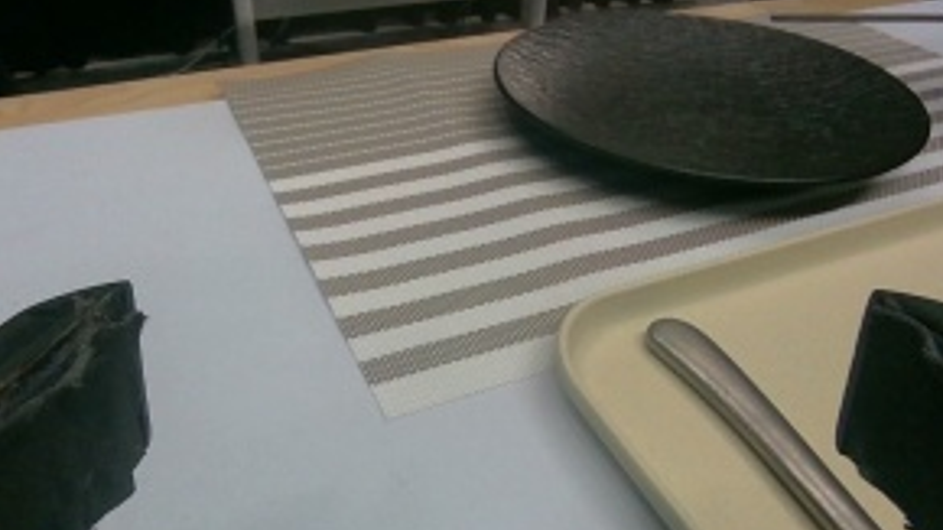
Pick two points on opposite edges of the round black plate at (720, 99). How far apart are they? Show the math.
Physical size ≈ 20.2 cm
Edges: (495, 68), (926, 130)
Apparent size = √((926 - 495)² + (130 - 68)²) = 435 px
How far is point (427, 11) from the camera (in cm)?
222.3
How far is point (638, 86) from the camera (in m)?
0.386
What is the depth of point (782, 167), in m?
0.311
